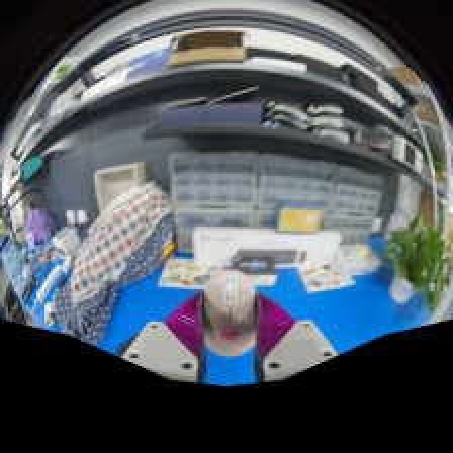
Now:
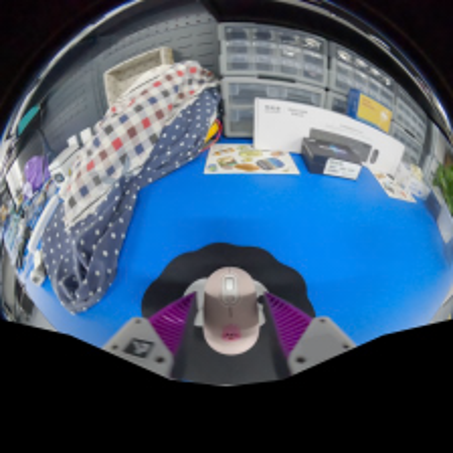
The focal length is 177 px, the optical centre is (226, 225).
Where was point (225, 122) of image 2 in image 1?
[178, 241]
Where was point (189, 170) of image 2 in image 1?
[149, 281]
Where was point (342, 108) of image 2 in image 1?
[271, 221]
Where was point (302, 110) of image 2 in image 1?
[229, 236]
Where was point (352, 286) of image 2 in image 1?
[234, 364]
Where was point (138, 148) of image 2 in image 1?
[117, 264]
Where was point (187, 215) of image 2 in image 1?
[143, 312]
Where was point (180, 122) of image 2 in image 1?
[144, 246]
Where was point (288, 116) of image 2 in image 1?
[217, 242]
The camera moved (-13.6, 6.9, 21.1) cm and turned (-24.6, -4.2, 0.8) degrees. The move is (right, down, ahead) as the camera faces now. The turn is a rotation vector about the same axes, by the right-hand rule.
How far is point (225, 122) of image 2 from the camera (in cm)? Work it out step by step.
Same point in image 1: (178, 241)
Lens distortion: too large to triangulate
Depth by eye ~ 43.7 cm
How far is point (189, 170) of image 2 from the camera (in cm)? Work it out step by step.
Same point in image 1: (149, 281)
Lens distortion: too large to triangulate
Depth by eye ~ 38.6 cm
